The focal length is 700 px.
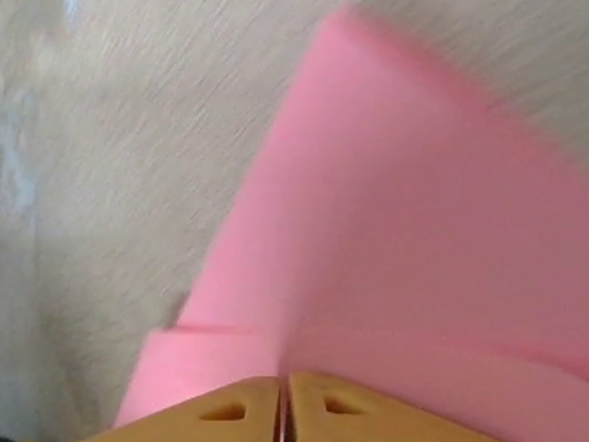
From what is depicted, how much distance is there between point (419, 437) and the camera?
75 mm

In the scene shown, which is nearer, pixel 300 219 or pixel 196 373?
pixel 300 219

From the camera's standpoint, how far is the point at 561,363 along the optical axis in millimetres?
68

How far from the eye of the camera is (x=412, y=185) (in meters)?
0.071

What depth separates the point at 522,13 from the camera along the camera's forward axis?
6.2 centimetres

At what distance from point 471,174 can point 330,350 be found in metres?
0.030

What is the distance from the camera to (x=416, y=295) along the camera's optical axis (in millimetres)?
75

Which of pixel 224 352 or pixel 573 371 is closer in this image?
pixel 573 371

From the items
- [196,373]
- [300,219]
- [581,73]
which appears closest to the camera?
[581,73]

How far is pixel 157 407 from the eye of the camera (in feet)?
0.392

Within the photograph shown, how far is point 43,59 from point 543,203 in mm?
88

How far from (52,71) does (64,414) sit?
7.2 cm

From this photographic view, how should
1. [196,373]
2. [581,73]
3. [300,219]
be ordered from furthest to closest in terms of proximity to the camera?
[196,373]
[300,219]
[581,73]

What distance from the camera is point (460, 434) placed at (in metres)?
0.076

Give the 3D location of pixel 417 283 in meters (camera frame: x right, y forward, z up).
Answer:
(0.013, 0.075, -0.006)

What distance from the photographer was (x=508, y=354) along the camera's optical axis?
0.071 m

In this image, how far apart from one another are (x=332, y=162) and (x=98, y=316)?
0.220ft

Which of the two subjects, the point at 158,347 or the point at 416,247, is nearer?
the point at 416,247

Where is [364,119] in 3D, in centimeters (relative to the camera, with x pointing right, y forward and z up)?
(0.7, 7.3, 1.1)

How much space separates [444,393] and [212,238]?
0.128 ft

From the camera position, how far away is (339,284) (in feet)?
0.268

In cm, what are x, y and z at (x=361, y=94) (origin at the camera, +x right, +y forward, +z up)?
(0.7, 7.3, 1.3)
